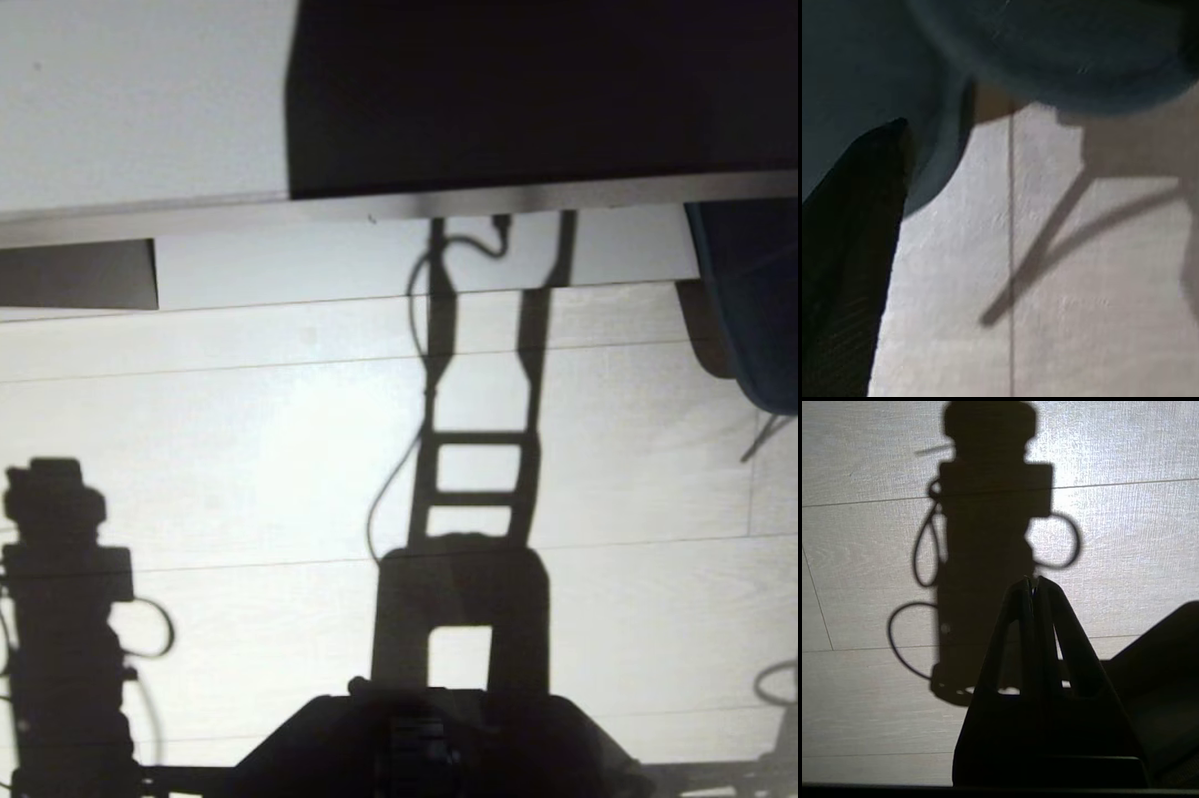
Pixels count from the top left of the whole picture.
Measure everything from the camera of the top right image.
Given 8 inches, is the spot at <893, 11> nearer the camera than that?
Yes

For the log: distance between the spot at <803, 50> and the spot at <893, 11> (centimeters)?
My estimate is 2.2 centimeters.

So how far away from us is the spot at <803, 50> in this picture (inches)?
Its depth is about 6.3 inches.

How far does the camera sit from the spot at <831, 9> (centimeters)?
Its depth is about 15.7 centimeters.

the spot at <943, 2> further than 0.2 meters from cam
No

